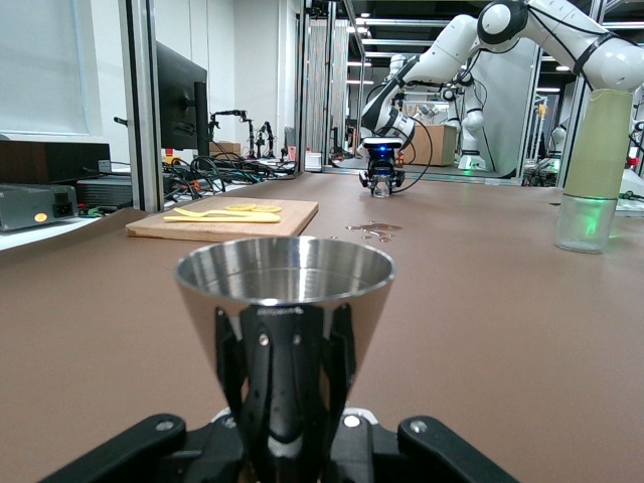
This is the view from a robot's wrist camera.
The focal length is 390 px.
**Find the depth of the surface at (590, 37). Answer in inches. Round it.**
35 inches.

**The surface at (300, 369) and the surface at (500, 112): distance? Answer in inches. Round it.**
123 inches.

**Could you figure out which of the surface at (300, 369) and the shiny conical metal cup at (285, 287) is farther away?**
The shiny conical metal cup at (285, 287).

**What is the distance between the camera and the surface at (502, 131)? Answer in inches. Round it.**
106 inches.

**Distance of the surface at (263, 245) from the lens? Answer in inches. Round it.**
4 inches.

**Find the depth of the surface at (500, 112). Answer in inches. Round it.**
108 inches.

**What's the camera depth reading for the surface at (179, 187)? Answer in inches. Round it.**
38 inches.

